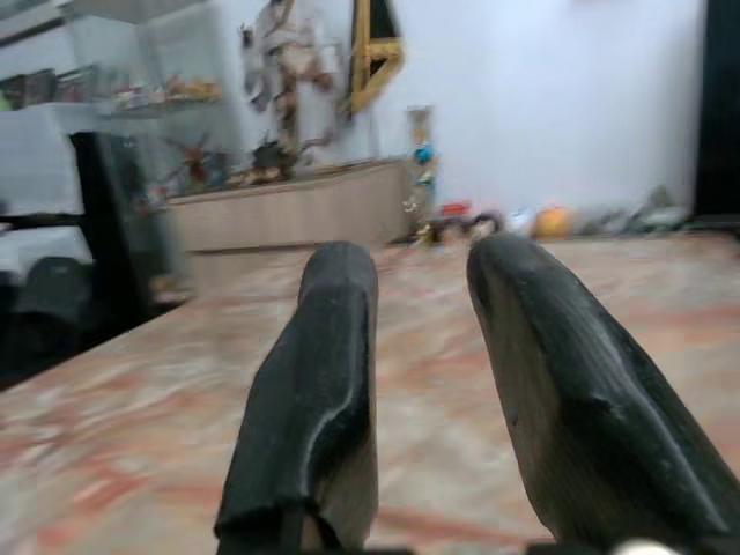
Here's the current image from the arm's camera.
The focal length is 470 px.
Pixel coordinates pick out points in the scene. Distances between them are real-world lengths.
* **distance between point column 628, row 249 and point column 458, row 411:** 65 centimetres
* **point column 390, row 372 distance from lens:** 48 centimetres
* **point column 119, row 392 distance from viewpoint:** 52 centimetres
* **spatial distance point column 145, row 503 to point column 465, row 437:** 24 centimetres
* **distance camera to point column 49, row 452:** 42 centimetres
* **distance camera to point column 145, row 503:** 34 centimetres
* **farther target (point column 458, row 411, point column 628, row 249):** Point column 628, row 249
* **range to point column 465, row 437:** 36 centimetres
